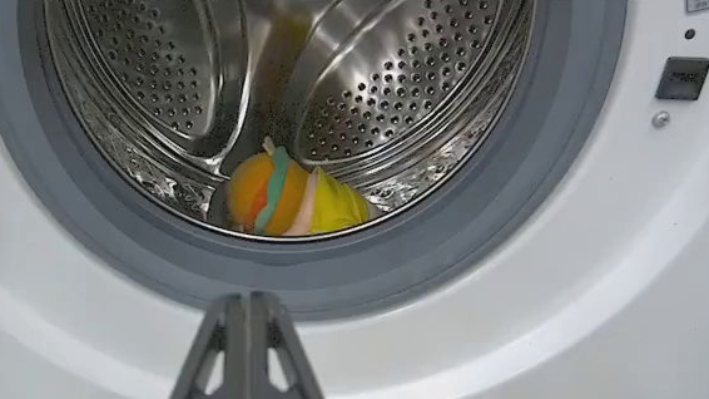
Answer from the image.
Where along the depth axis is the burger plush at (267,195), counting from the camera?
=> 55.8cm
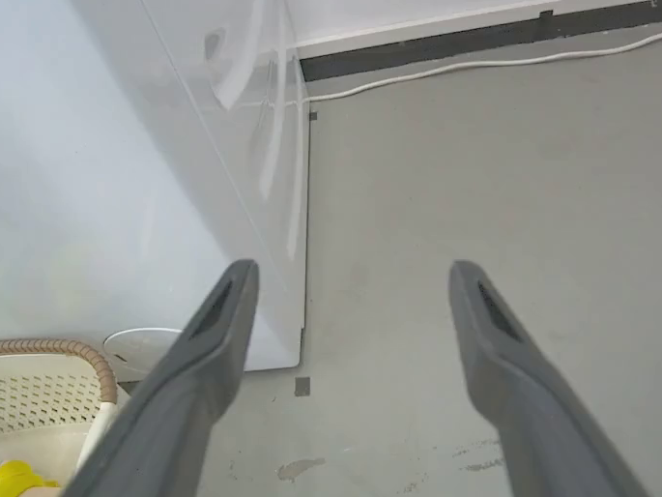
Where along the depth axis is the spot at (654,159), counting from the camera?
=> 58.4cm
